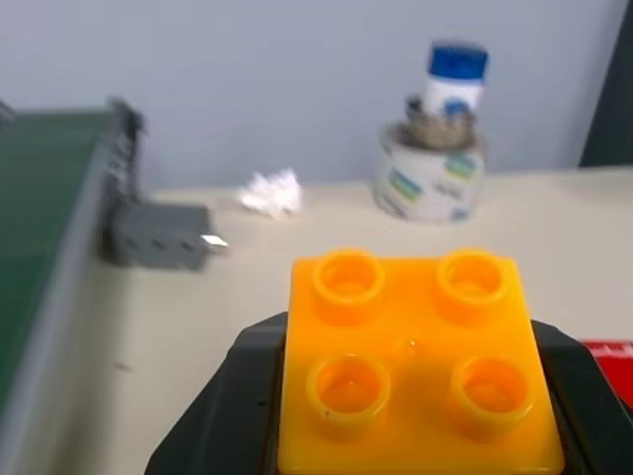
measured depth of the yellow-orange studded block @ 410,412:
6.5 cm
the point at 241,208 vs the point at 517,386 nearer:
the point at 517,386
farther object (the point at 71,222 | the point at 497,265):
the point at 71,222
the point at 382,233 distance from viewpoint:
47.1 cm
distance camera to the point at 508,288:
7.3 cm
the point at 414,355 z-depth:
7.0 cm
